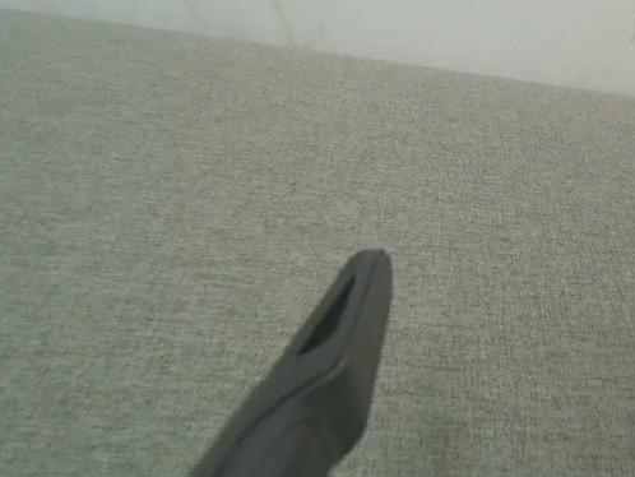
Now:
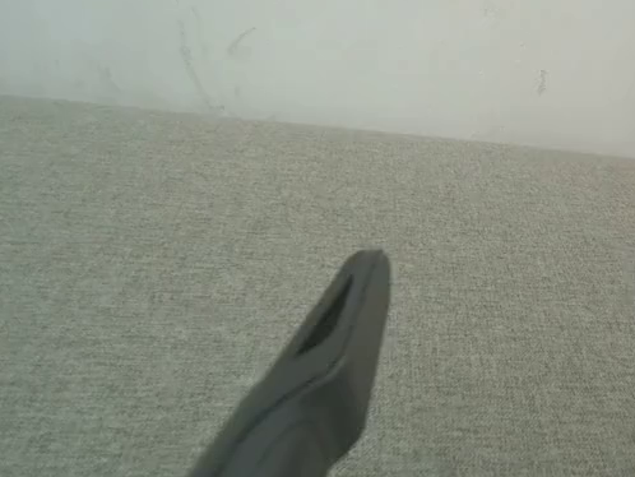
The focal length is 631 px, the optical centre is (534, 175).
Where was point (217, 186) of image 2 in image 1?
[318, 115]
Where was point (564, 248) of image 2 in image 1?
out of view
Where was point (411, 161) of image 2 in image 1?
[511, 100]
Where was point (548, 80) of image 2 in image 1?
out of view
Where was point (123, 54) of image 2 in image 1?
out of view
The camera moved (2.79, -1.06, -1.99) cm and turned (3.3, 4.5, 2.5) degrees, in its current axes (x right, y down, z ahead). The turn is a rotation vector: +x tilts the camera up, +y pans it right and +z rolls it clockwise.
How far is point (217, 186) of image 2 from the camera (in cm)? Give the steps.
Match in image 1: (318, 115)
Lens distortion: small
Corrected for the turn = (318, 115) rotated by (-3.3, -4.5, -2.5) degrees = (260, 161)
Shift in x = 260 - 217 = 43 px
Pixels from centre = 260 - 534 = -274 px
Depth = (focal length * move right - pixels from centre * move ahead) / shift = (631 * 2.79 - (-274) * (-1.99)) / 43 = (1760.49 - 545.26) / 43 = 1215.23 / 43 = 28.3 cm
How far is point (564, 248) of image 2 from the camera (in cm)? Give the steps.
Match in image 1: out of view, so can't triangulate
Depth by eye ~ 27.8 cm
